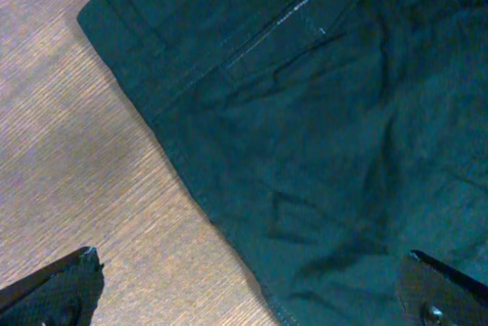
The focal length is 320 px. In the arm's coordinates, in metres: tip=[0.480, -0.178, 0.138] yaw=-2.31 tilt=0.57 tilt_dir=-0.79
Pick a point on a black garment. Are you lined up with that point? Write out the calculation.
Black garment: at (360, 120)
Where the gripper would land: (243, 222)
Error right in the image ≈ 0.086 m
Error up in the image ≈ 0.074 m
Image right, in the arm's axes = (cos(yaw), sin(yaw)) = (cos(-2.31), sin(-2.31)) = (-0.674, -0.739)
Image up, in the arm's axes = (-sin(yaw), cos(yaw)) = (0.739, -0.674)
Move = error right × image right + error up × image up = 0.086 × (-0.674, -0.739) + 0.074 × (0.739, -0.674) = (-0.003, -0.113) m
Goal = tip + move = (0.480, -0.178) + (-0.003, -0.113) = (0.477, -0.291) m
Distance to move = √((-0.003)² + (-0.113)²) = 0.113 m
Lined up (within 0.02 m)? 0.113 ≥ 0.02, so no
